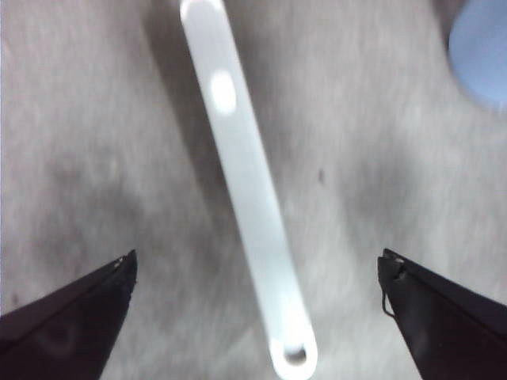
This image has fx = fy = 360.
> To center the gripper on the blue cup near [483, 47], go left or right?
Pretty sure it's right.
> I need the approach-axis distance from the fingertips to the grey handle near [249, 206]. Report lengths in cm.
About 2.3 centimetres along the axis.
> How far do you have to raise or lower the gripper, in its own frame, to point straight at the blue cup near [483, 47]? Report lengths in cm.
Go 7.5 centimetres up.
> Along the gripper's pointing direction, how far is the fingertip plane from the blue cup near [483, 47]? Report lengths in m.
It's 0.042 metres.
